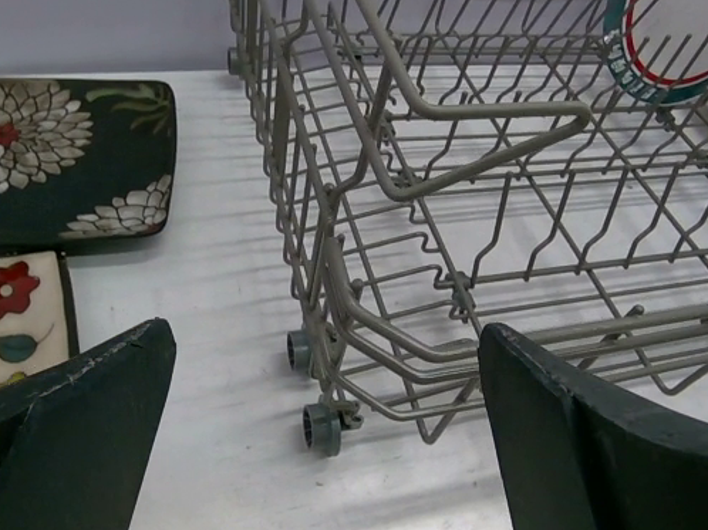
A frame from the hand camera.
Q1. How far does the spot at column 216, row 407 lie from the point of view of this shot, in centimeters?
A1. Looking through the camera, the spot at column 216, row 407 is about 34.3 centimetres away.

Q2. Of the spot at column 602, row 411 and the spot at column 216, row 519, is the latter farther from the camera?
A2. yes

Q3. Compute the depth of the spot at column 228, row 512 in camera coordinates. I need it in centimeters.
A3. Relative to the camera, the spot at column 228, row 512 sits at a depth of 30.5 centimetres.

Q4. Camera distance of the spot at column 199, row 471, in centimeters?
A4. The spot at column 199, row 471 is at a depth of 31.7 centimetres.

